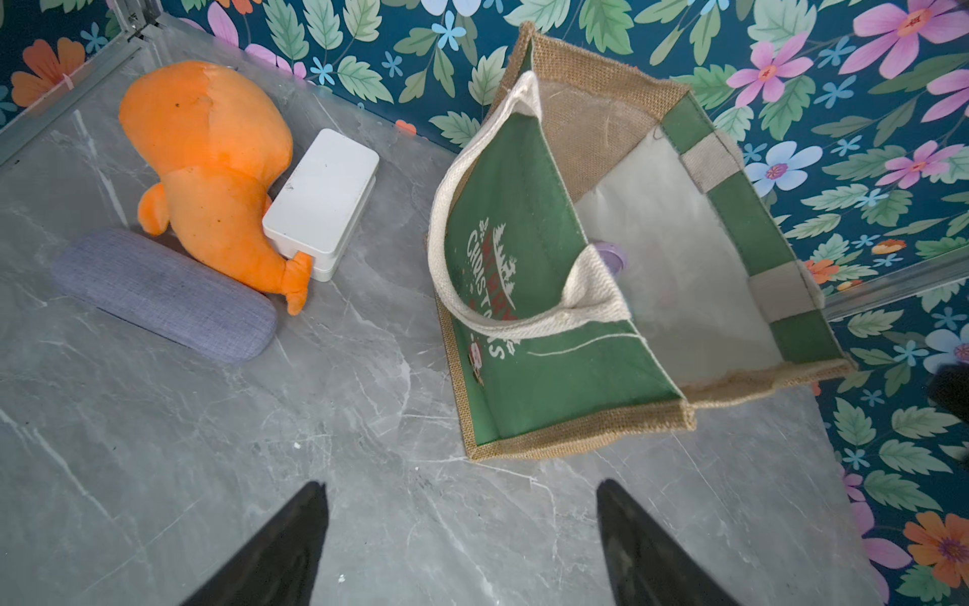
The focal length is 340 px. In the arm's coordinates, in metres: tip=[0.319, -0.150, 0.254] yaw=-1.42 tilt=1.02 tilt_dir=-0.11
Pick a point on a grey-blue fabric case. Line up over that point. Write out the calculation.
Grey-blue fabric case: pixel (153, 287)
Going straight down, the gripper lands at: (360, 501)
Offset right in the picture ≈ -0.182 m
Offset up in the picture ≈ 0.138 m
Picture right, in the arm's axes = (cos(yaw), sin(yaw)) = (cos(-1.42), sin(-1.42)) = (0.150, -0.989)
Picture up, in the arm's axes = (-sin(yaw), cos(yaw)) = (0.989, 0.150)
Move = offset right · picture right + offset up · picture up = -0.182 · (0.150, -0.989) + 0.138 · (0.989, 0.150) = (0.109, 0.201) m
Target = tip + move = (0.319, -0.150) + (0.109, 0.201) = (0.428, 0.051) m
Distance to move = √(0.109² + 0.201²) = 0.229 m
Lined up to begin with (within 0.02 m)? 0.229 ≥ 0.02, so no
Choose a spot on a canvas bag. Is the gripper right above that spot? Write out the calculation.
Canvas bag: pixel (587, 358)
Going straight down, the gripper lands at: (360, 501)
Offset right in the picture ≈ 0.093 m
Offset up in the picture ≈ 0.067 m
Picture right, in the arm's axes = (cos(yaw), sin(yaw)) = (cos(-1.42), sin(-1.42)) = (0.150, -0.989)
Picture up, in the arm's axes = (-sin(yaw), cos(yaw)) = (0.989, 0.150)
Move = offset right · picture right + offset up · picture up = 0.093 · (0.150, -0.989) + 0.067 · (0.989, 0.150) = (0.080, -0.082) m
Target = tip + move = (0.319, -0.150) + (0.080, -0.082) = (0.399, -0.232) m
Distance to move = √(0.080² + (-0.082)²) = 0.115 m
Lined up (within 0.02 m)? 0.115 ≥ 0.02, so no
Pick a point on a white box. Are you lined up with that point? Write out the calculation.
White box: pixel (311, 219)
Going straight down, the gripper lands at: (360, 501)
Offset right in the picture ≈ -0.084 m
Offset up in the picture ≈ 0.219 m
Picture right, in the arm's axes = (cos(yaw), sin(yaw)) = (cos(-1.42), sin(-1.42)) = (0.150, -0.989)
Picture up, in the arm's axes = (-sin(yaw), cos(yaw)) = (0.989, 0.150)
Move = offset right · picture right + offset up · picture up = -0.084 · (0.150, -0.989) + 0.219 · (0.989, 0.150) = (0.204, 0.116) m
Target = tip + move = (0.319, -0.150) + (0.204, 0.116) = (0.523, -0.034) m
Distance to move = √(0.204² + 0.116²) = 0.235 m
Lined up (within 0.02 m)? 0.235 ≥ 0.02, so no
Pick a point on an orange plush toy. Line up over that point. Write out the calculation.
Orange plush toy: pixel (203, 124)
Going straight down, the gripper lands at: (360, 501)
Offset right in the picture ≈ -0.175 m
Offset up in the picture ≈ 0.256 m
Picture right, in the arm's axes = (cos(yaw), sin(yaw)) = (cos(-1.42), sin(-1.42)) = (0.150, -0.989)
Picture up, in the arm's axes = (-sin(yaw), cos(yaw)) = (0.989, 0.150)
Move = offset right · picture right + offset up · picture up = -0.175 · (0.150, -0.989) + 0.256 · (0.989, 0.150) = (0.227, 0.211) m
Target = tip + move = (0.319, -0.150) + (0.227, 0.211) = (0.546, 0.061) m
Distance to move = √(0.227² + 0.211²) = 0.310 m
Lined up to begin with (within 0.02 m)? 0.310 ≥ 0.02, so no
